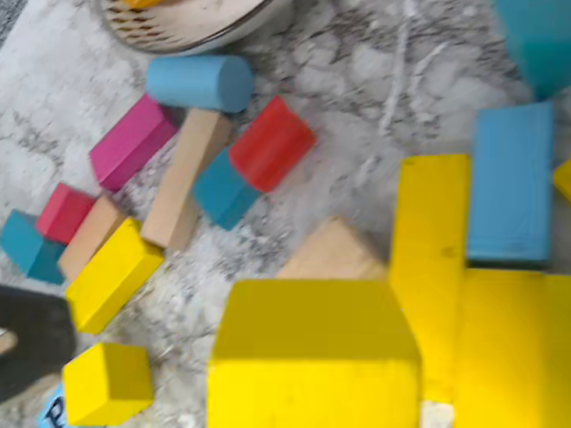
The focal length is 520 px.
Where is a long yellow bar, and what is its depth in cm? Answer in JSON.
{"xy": [430, 232], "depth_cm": 21.1}
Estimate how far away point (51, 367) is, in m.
0.14
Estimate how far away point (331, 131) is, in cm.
27.0
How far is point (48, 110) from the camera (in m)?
0.42
